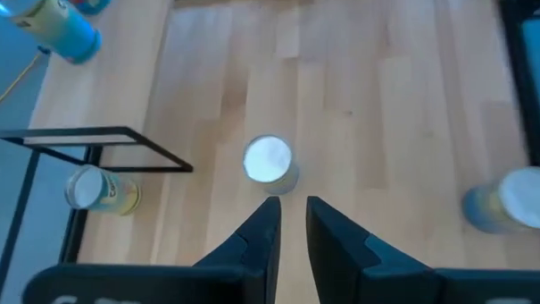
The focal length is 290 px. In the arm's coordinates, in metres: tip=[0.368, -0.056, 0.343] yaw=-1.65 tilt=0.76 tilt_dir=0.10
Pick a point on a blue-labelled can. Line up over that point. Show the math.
Blue-labelled can: at (100, 191)
Where the gripper would land: (313, 263)
Gap right in the image: about -0.305 m
Gap up in the image: about 0.099 m
Image right, in the arm's axes = (cos(yaw), sin(yaw)) = (cos(-1.65), sin(-1.65)) = (-0.079, -0.997)
Image up, in the arm's axes = (-sin(yaw), cos(yaw)) = (0.997, -0.079)
Move = gap right * image right + gap up * image up = -0.305 * (-0.079, -0.997) + 0.099 * (0.997, -0.079) = (0.123, 0.296) m
Goal = tip + move = (0.368, -0.056) + (0.123, 0.296) = (0.491, 0.240) m
Distance to move = sqrt(0.123^2 + 0.296^2) = 0.321 m
Already lined up (within 0.02 m)? 0.321 >= 0.02, so no
